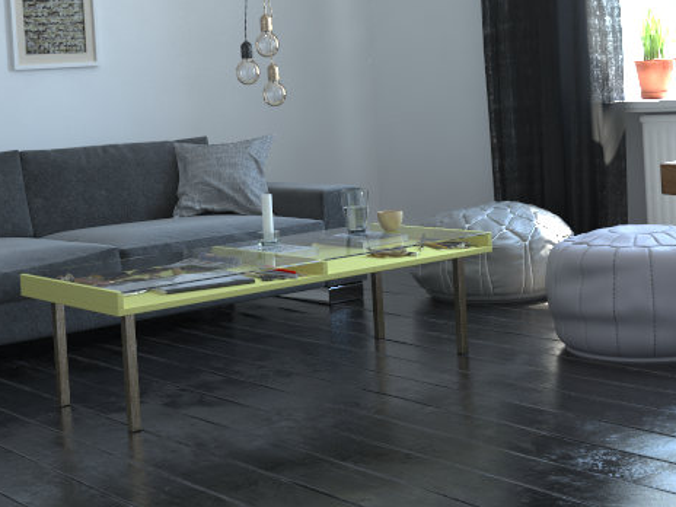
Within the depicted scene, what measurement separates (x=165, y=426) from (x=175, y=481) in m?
0.51

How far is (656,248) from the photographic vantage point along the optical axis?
4041 mm

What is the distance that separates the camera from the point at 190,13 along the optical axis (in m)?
6.20

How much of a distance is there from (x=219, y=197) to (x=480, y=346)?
1626 mm

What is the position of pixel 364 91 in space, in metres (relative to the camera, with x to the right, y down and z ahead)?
(0.15, -0.88, 6.93)

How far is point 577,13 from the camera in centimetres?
561

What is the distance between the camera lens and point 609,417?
3.46 meters

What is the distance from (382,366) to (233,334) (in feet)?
2.84

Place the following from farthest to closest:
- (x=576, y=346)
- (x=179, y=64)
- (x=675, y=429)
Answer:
1. (x=179, y=64)
2. (x=576, y=346)
3. (x=675, y=429)

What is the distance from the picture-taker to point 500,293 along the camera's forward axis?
518 cm

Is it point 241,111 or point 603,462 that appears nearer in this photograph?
point 603,462

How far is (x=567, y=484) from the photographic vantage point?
293cm

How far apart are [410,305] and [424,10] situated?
1.93 m

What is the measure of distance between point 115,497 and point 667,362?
6.16 ft

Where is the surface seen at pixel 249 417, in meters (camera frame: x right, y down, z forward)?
(-0.25, 0.45, 3.64)

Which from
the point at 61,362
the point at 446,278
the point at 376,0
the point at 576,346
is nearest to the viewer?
the point at 61,362

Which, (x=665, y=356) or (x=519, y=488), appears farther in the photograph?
(x=665, y=356)

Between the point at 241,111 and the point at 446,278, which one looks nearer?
the point at 446,278

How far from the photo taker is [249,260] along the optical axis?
955cm

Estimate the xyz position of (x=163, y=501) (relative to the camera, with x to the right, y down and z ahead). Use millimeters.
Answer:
(-393, 554, 2943)

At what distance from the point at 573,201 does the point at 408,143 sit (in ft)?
4.24

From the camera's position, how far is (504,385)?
12.7 feet

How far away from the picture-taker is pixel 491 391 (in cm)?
381
